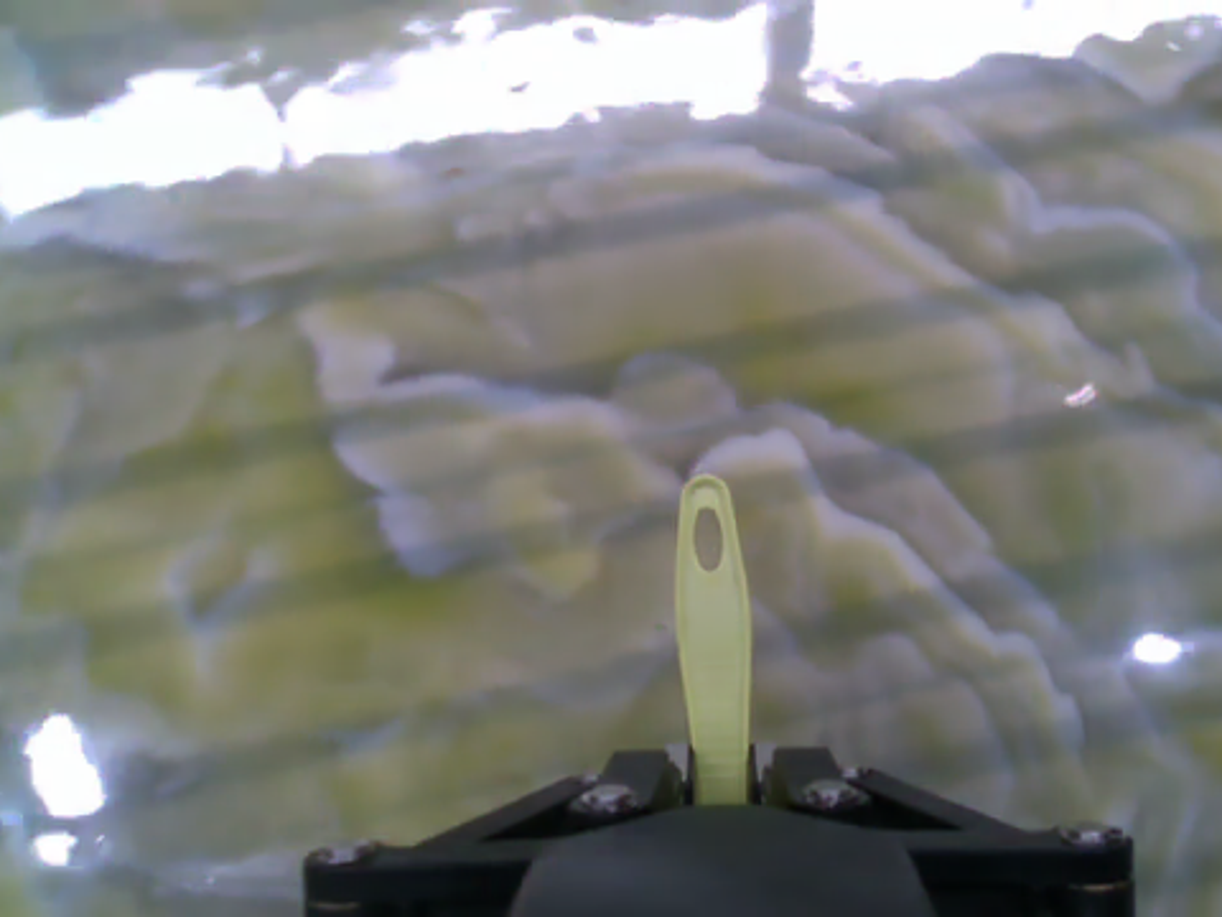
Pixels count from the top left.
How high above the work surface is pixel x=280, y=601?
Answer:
roughly 0.000m
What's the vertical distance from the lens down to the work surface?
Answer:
roughly 0.306m
